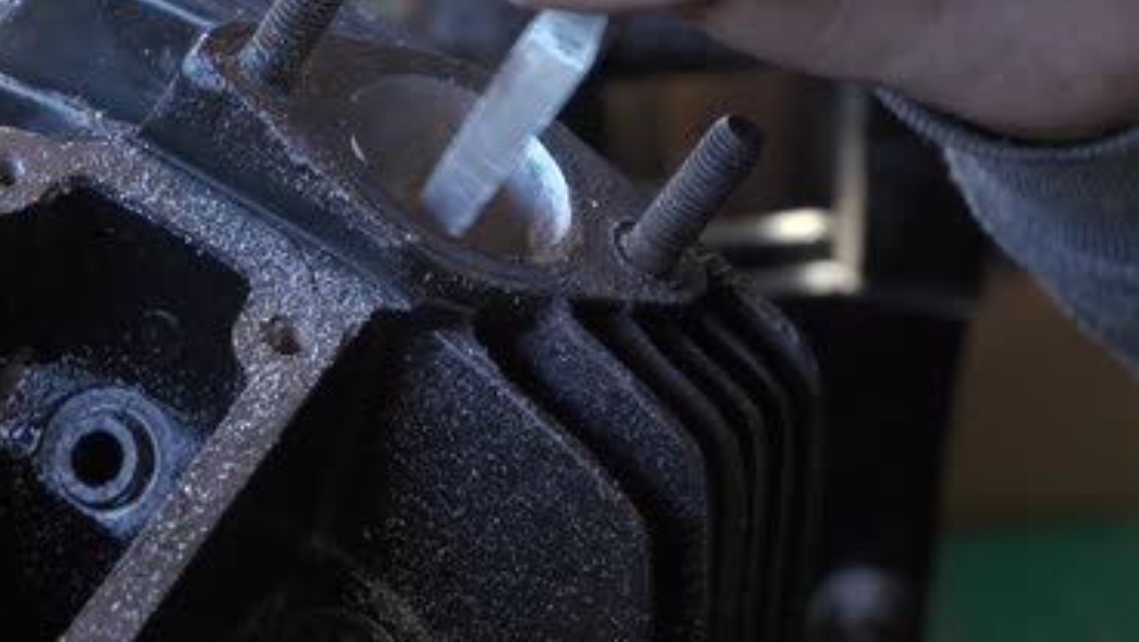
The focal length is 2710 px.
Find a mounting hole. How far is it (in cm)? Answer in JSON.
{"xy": [103, 449], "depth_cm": 31.5}
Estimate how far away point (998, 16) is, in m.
0.368
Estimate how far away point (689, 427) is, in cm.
30.3
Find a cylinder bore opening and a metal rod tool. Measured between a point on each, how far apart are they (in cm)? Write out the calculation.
Cylinder bore opening: at (421, 140), depth ≈ 34.0 cm
Metal rod tool: at (513, 115), depth ≈ 32.5 cm
Offset in the image plane ≈ 1.1 cm
Depth offset = 34.0 - 32.5 = 1.5 cm
Straight-line distance = √(offset in the image plane² + depth offset²) = √(1.1² + 1.5²) = 1.9 cm
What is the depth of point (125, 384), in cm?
31.7
